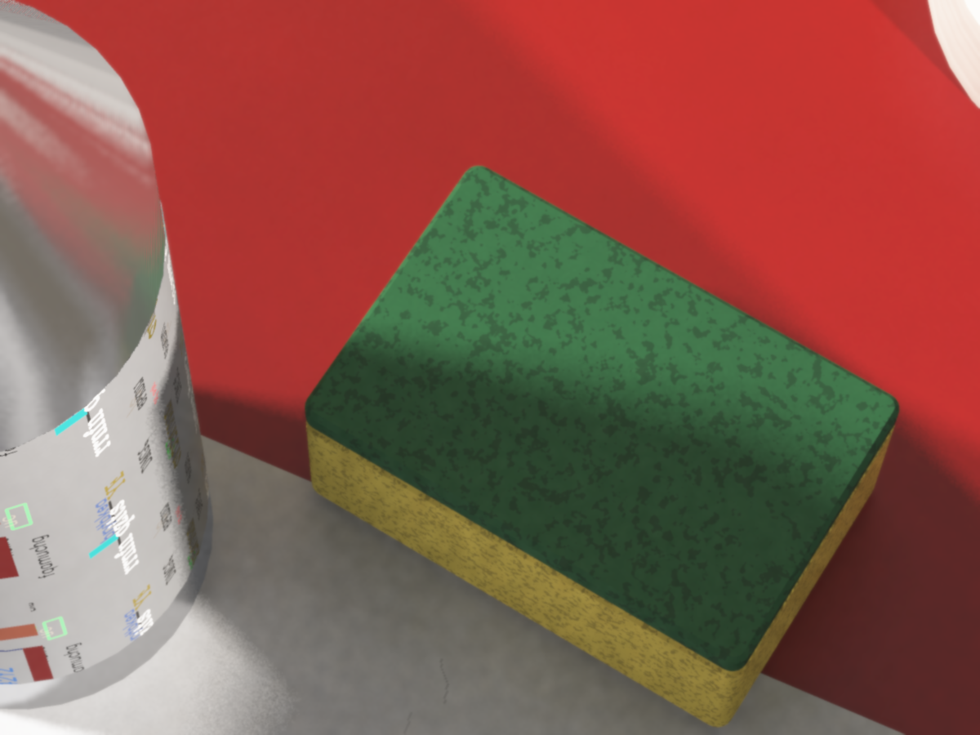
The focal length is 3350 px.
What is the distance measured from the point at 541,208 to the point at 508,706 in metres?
0.091

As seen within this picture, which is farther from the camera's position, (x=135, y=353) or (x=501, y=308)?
(x=501, y=308)

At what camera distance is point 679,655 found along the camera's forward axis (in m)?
0.584

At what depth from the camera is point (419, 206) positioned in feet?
2.135

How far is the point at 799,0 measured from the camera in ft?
2.198

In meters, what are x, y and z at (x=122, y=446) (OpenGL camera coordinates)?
(-0.058, -0.012, -0.525)

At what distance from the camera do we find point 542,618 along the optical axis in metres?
0.610

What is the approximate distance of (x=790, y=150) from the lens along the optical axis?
25.85 inches

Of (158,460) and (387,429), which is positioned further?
(387,429)

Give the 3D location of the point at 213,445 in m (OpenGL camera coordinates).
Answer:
(-0.052, -0.015, -0.629)

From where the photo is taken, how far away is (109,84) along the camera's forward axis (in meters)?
0.494

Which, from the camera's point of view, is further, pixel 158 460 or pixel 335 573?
pixel 335 573

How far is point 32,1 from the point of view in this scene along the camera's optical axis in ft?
2.189

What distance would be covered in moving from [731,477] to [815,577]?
1.44 inches

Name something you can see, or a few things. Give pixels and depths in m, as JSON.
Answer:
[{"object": "sponge", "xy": [597, 443], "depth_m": 0.588}]

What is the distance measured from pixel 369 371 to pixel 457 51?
0.097 metres

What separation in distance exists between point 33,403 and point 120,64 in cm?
18.5

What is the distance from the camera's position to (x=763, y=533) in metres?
0.582
